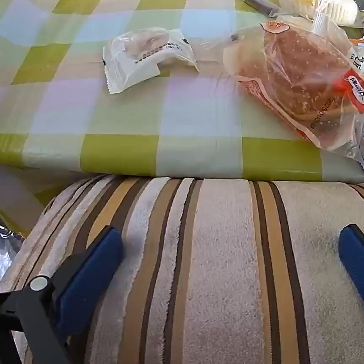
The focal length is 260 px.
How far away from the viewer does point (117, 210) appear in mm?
139

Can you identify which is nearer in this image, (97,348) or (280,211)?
(97,348)

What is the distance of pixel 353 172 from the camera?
0.16 m

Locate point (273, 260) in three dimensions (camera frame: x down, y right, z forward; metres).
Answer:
(0.033, 0.035, 0.097)

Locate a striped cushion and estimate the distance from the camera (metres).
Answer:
(222, 256), 0.102 metres

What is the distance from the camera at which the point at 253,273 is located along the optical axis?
0.308 feet

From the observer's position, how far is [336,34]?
15.7 centimetres

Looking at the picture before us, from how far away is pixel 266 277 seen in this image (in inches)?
3.61

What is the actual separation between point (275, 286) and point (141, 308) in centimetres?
5.1

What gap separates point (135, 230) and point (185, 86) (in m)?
0.12

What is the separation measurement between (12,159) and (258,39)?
8.42 inches

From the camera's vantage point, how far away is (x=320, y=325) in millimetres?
74

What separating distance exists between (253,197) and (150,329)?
3.23 inches

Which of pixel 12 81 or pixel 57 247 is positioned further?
pixel 12 81

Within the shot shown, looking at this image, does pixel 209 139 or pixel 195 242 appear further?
pixel 209 139

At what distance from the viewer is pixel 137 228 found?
123 millimetres

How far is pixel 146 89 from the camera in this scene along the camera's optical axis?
0.20 metres

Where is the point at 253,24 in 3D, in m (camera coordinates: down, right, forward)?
(-0.161, 0.068, 0.225)
